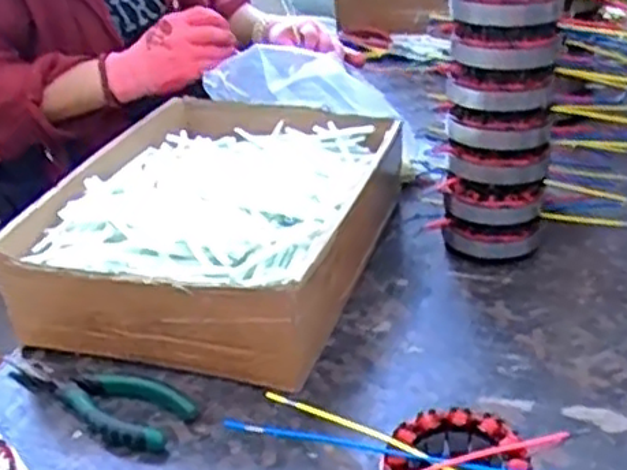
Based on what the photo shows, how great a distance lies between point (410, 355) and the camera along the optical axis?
59.6 cm

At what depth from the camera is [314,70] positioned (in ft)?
2.46

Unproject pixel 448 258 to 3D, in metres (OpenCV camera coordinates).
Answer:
(0.120, 0.021, 0.721)

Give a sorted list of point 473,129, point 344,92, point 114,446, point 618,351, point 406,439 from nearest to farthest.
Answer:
point 406,439 < point 114,446 < point 618,351 < point 473,129 < point 344,92

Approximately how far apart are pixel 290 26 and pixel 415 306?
0.55 meters

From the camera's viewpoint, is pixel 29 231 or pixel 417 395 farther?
pixel 29 231

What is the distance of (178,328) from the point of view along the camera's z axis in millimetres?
564

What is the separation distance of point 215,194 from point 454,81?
21.5 cm

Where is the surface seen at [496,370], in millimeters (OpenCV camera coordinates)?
(131, 98, 582)

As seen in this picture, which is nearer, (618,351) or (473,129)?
(618,351)

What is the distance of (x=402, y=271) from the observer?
699mm

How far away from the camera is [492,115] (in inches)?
25.41

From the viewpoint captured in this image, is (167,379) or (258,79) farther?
(258,79)

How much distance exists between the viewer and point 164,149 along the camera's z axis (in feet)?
2.49

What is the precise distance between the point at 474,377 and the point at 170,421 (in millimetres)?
213

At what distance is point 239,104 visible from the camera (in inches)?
34.08

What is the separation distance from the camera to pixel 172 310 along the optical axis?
0.56m

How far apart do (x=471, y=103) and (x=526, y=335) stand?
0.19 meters

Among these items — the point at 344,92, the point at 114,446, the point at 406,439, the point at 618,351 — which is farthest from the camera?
the point at 344,92

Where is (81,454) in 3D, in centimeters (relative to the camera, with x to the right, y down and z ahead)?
(-15.0, 14.2, 53.1)

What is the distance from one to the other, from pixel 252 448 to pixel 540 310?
0.851 ft

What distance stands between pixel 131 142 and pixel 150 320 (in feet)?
0.79

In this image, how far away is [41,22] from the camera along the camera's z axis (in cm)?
100.1
